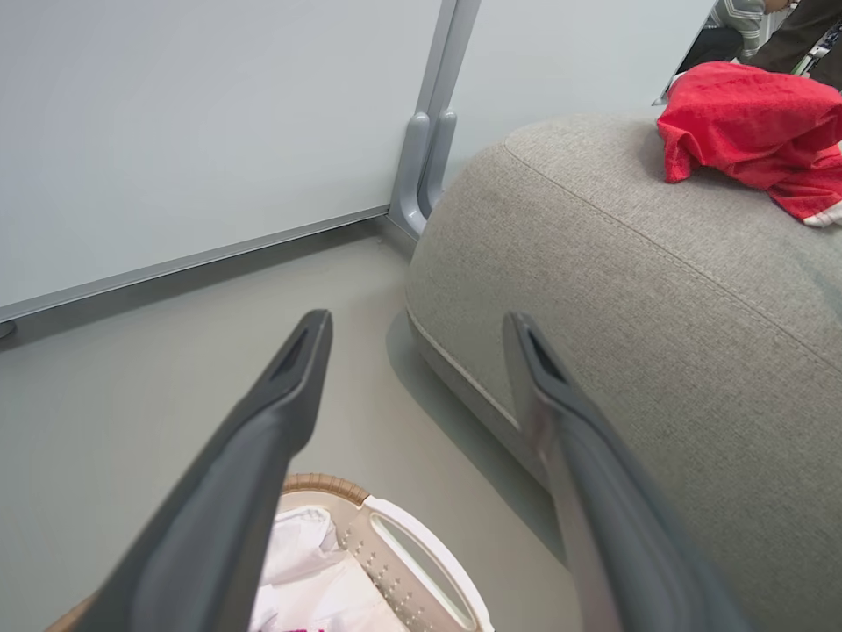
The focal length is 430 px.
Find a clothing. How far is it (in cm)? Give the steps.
Pixel: (757, 124)
Edges: (752, 187), (787, 75)
Apparent size = √((787 - 752)² + (187 - 75)²) = 117 px
Actual size ≈ 8.5 cm
Distance = focal length · actual size / apparent size = 430 · 8.5 / 117 = 31.2 cm
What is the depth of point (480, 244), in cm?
39.3
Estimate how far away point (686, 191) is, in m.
0.340
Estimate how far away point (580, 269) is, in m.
0.336
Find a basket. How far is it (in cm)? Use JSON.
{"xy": [374, 523], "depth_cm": 31.1}
